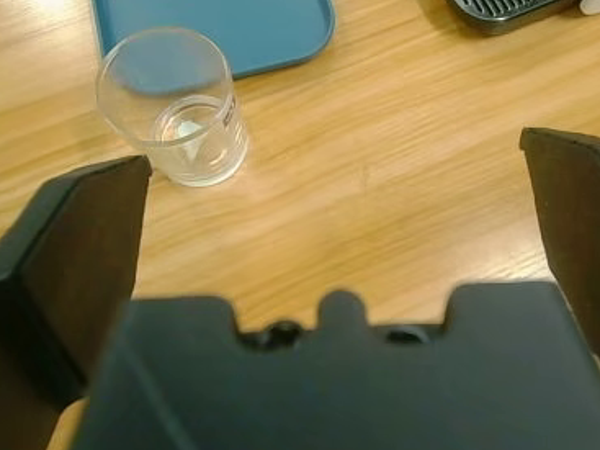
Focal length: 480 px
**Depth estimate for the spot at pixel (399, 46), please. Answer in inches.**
Depth: 13.9 in.

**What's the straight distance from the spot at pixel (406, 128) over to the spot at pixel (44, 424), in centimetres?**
About 29.5 cm apart.

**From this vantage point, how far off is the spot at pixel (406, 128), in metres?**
0.338 m, roughly.

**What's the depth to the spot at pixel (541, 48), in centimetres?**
The spot at pixel (541, 48) sits about 34.7 cm away.

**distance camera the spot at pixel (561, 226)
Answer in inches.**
Somewhere near 3.9 in.

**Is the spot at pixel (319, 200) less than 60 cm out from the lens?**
Yes.

